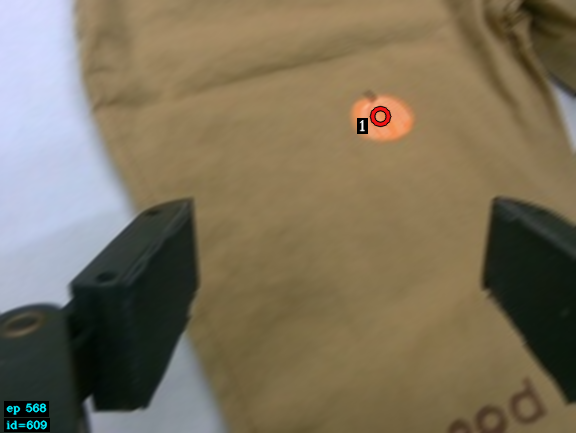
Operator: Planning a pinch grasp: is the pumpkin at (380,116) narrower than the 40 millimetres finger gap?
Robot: yes
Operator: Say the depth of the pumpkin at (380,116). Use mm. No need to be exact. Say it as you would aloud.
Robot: one hundred eighty-four millimetres
